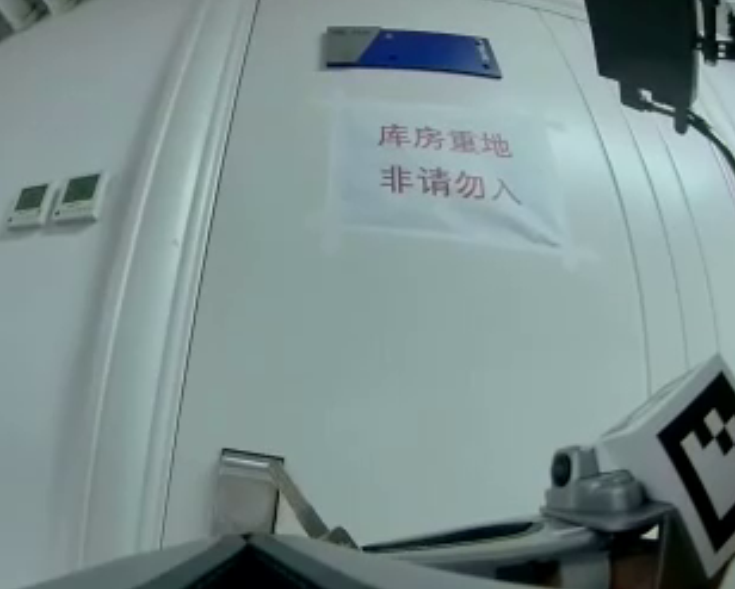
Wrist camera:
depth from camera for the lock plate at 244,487 The depth is 33.4 centimeters.
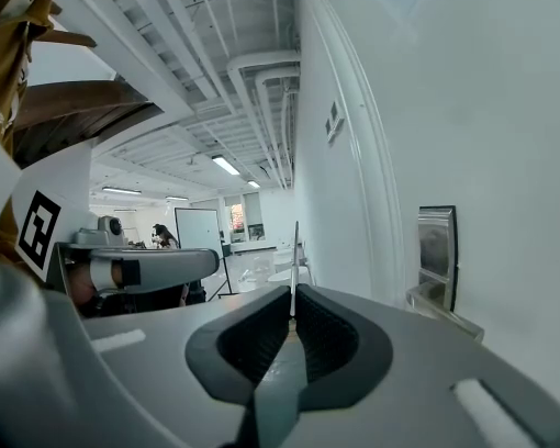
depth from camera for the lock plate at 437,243 The depth is 18.4 centimeters.
